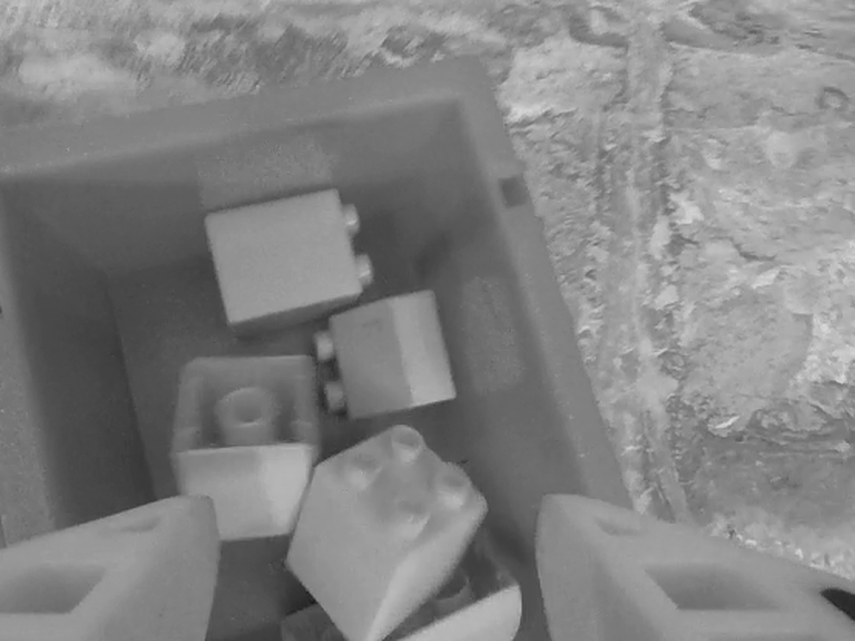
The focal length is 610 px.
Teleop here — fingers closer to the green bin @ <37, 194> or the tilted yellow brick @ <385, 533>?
the tilted yellow brick
